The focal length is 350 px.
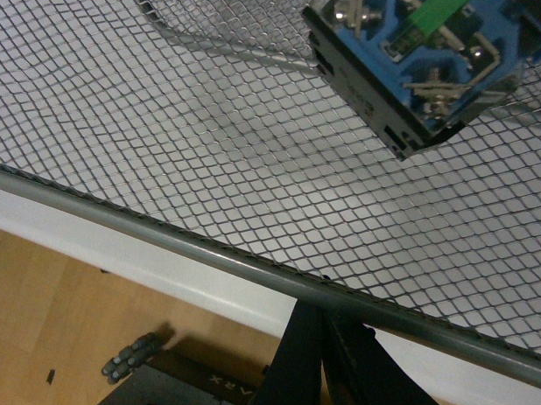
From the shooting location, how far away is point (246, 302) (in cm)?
18.4

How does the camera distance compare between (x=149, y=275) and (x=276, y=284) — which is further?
(x=149, y=275)

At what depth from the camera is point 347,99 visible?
0.087m

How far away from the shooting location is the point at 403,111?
0.229 ft

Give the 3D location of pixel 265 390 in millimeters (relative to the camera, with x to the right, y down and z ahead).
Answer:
(-1, 33, 60)

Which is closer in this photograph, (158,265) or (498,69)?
(498,69)

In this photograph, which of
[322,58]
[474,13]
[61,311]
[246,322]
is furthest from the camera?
[61,311]

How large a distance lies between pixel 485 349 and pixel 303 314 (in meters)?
0.042

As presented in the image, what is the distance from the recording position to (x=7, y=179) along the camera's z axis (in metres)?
0.093

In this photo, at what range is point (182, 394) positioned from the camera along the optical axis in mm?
715

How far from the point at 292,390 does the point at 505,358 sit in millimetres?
50

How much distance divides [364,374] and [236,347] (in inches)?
32.15

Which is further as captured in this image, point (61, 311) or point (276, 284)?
point (61, 311)

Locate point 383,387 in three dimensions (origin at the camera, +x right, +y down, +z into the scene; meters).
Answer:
(0.021, 0.034, 0.062)

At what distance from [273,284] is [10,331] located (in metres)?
1.117

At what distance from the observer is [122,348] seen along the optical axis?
0.859 metres

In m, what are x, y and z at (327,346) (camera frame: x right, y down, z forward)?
(0.013, 0.034, 0.080)

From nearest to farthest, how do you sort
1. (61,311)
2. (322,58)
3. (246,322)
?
1. (322,58)
2. (246,322)
3. (61,311)

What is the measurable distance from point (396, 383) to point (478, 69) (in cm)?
6.0

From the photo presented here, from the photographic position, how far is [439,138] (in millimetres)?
72

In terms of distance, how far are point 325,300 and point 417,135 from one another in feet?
0.140

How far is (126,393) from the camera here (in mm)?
748

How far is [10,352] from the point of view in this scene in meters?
0.903
